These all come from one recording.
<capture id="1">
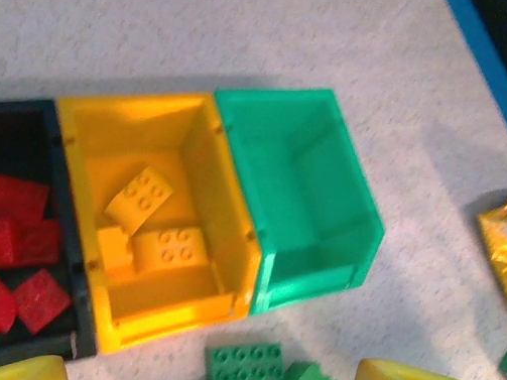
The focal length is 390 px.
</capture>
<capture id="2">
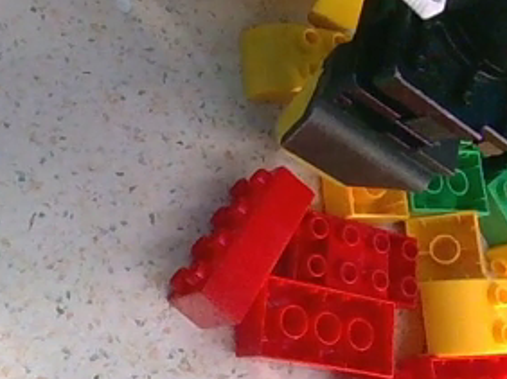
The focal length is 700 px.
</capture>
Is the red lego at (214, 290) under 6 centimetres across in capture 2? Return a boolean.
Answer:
True
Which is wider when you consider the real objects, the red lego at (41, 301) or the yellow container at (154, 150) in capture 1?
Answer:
The yellow container.
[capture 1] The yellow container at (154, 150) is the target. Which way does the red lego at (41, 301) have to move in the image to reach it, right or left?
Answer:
Right.
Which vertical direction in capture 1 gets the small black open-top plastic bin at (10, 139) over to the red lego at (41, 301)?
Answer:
Down.
